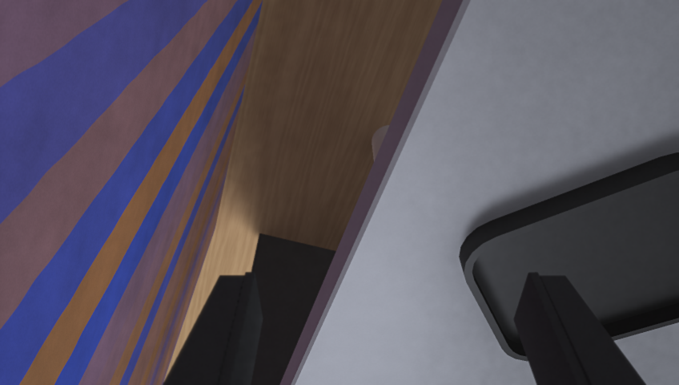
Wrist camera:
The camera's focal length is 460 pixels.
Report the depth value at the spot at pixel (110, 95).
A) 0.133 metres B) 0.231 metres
B
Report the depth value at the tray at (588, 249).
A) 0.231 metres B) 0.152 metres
A
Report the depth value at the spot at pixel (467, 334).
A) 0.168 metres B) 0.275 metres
B
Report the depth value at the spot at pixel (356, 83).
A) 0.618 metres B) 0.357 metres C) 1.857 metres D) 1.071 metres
D
